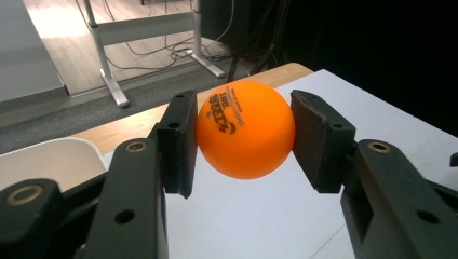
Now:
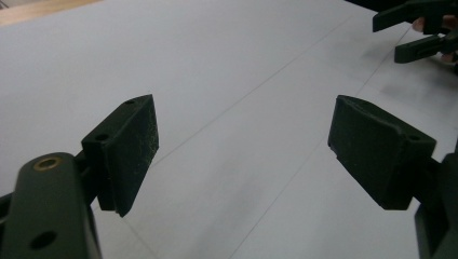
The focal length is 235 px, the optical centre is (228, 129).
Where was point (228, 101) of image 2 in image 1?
[322, 238]
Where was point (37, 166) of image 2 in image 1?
on the gripper
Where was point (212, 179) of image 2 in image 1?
out of view
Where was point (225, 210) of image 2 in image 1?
out of view
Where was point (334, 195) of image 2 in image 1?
out of view
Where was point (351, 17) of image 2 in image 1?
[427, 142]
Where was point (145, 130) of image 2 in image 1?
on the gripper
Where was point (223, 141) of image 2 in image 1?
out of view
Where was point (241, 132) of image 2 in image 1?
out of view
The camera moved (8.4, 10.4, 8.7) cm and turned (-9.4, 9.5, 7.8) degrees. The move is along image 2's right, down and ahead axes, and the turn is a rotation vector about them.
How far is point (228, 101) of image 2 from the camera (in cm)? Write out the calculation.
In image 1: (322, 238)
Lens distortion: small
With the camera's turn undone = (322, 238) rotated by (9.4, -9.5, -7.8) degrees = (285, 180)
Disparity in y = 180 − 101 = 79 px
Pixels from centre = 180 − 129 = 51 px
Depth = (focal length × move down − pixels from centre × move ahead) ÷ disparity = (235 × 10.4 − 51 × 8.7) ÷ 79 = (2444 − 443.7) ÷ 79 = 2000.3 ÷ 79 = 25.3 cm
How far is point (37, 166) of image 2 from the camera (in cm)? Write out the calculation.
In image 1: it moves with the camera, so can't triangulate
Depth by eye ≈ 6.6 cm
